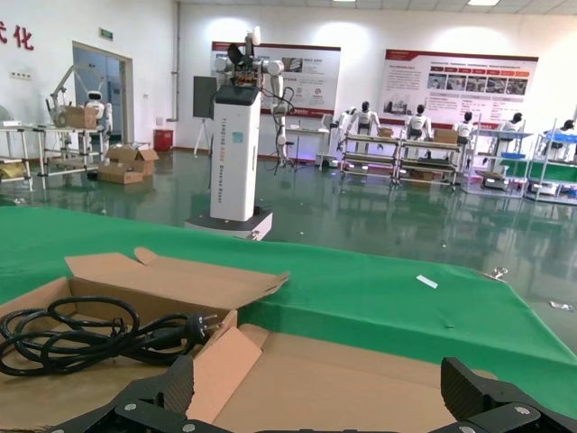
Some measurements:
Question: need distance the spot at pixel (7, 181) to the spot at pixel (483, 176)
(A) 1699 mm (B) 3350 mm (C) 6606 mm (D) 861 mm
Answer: (C) 6606 mm

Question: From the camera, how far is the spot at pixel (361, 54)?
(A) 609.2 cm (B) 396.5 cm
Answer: (A) 609.2 cm

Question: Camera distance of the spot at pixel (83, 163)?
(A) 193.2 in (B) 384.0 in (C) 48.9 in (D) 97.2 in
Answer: (A) 193.2 in

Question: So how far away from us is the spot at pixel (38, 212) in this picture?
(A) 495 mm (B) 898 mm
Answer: (B) 898 mm

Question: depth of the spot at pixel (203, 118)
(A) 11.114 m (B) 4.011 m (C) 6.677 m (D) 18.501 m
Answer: (C) 6.677 m

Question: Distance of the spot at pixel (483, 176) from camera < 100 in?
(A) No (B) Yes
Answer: (A) No

